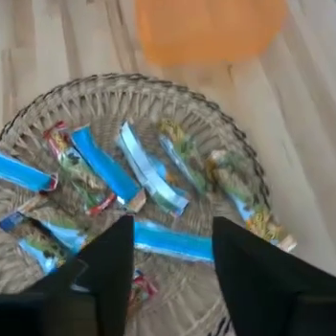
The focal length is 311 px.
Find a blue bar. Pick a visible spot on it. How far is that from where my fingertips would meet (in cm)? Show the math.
Where the fingertips would meet: at (174, 229), depth ≈ 11.0 cm
Blue bar: at (173, 242), depth ≈ 33.3 cm
Ahead = object depth - fingertip depth = 33.3 - 11.0 = 22.3 cm
Right of the fingertips ≈ 2.0 cm
Down from the fingertips ≈ 5.3 cm
Distance = sqrt(ahead^2 + right^2 + down^2) = sqrt(22.3^2 + 2.0^2 + 5.3^2) = 23.0 cm
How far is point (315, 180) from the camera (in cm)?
36.7
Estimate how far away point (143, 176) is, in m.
0.365
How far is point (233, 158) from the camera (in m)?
0.368
